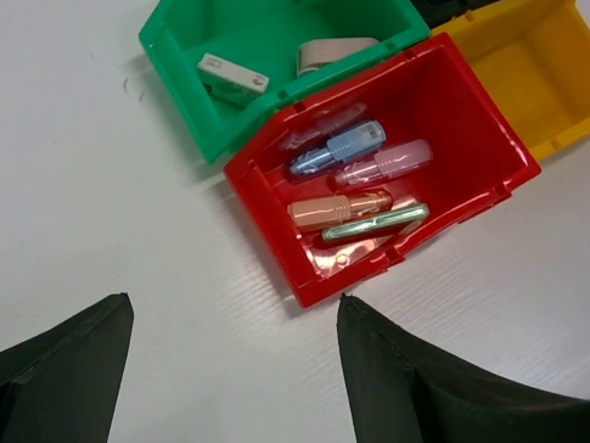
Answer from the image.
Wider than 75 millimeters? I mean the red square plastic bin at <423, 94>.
yes
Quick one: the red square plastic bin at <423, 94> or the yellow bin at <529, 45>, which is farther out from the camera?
the yellow bin
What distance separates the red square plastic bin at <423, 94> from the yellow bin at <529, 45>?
16 centimeters or so.
